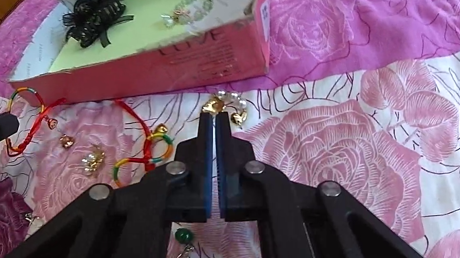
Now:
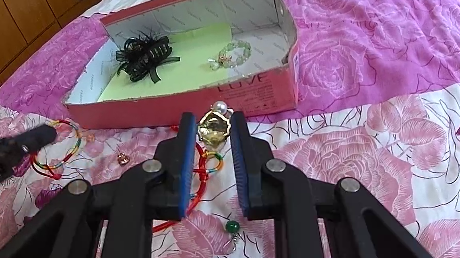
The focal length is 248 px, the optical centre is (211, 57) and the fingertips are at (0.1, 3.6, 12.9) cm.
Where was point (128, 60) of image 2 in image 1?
[75, 24]
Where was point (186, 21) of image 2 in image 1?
out of view
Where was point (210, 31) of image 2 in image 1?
out of view
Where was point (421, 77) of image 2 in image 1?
[426, 39]
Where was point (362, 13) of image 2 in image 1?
out of view
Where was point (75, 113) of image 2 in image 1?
[20, 91]
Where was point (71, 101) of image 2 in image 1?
[17, 77]
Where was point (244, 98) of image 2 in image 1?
[198, 62]
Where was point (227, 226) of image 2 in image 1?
[177, 235]
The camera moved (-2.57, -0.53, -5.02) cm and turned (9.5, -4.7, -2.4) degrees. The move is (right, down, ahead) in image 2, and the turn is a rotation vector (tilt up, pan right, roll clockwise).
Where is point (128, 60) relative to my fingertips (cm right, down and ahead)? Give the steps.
Same point in image 1: (75, 24)
Lens distortion: too large to triangulate
Depth by eye ≈ 33.3 cm
Right of the camera ≈ -11.5 cm
Down from the camera ≈ 0.5 cm
Offset = (right, down, depth) - fingertips = (-11.5, 0.5, 33.3) - (0.1, 3.6, 12.9) = (-11.6, -3.1, 20.4) cm
Between the fingers? no
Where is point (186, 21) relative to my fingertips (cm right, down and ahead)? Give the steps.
Same point in image 1: out of view, so can't triangulate
Depth by eye ≈ 35.9 cm
Right of the camera = (x - centre x) * depth / focal length = (186 - 211) * 35.9 / 248 = -3.6 cm
Down from the camera = (y - centre y) * depth / focal length = (21 - 57) * 35.9 / 248 = -5.2 cm
Offset = (right, down, depth) - fingertips = (-3.6, -5.2, 35.9) - (0.1, 3.6, 12.9) = (-3.7, -8.8, 23.0) cm
Between the fingers? no
